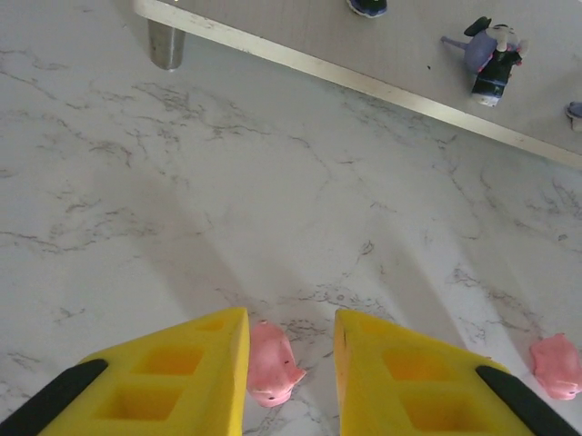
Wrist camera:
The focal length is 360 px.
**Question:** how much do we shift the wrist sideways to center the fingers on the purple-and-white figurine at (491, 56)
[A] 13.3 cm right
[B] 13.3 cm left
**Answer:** A

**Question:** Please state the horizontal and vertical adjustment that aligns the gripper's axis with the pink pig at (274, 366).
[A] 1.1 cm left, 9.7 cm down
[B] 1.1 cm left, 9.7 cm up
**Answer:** A

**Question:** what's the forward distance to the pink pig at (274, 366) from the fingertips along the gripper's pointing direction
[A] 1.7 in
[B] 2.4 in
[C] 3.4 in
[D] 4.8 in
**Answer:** B

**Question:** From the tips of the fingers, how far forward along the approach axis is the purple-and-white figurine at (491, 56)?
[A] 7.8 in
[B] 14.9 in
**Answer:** A

